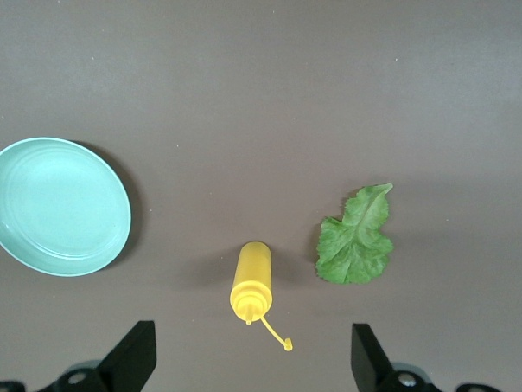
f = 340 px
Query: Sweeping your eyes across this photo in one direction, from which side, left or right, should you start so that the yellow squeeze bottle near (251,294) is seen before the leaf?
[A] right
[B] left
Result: B
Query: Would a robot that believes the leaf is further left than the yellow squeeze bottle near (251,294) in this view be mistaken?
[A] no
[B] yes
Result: B
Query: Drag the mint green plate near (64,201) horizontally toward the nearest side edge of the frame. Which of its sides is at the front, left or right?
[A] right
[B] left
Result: B
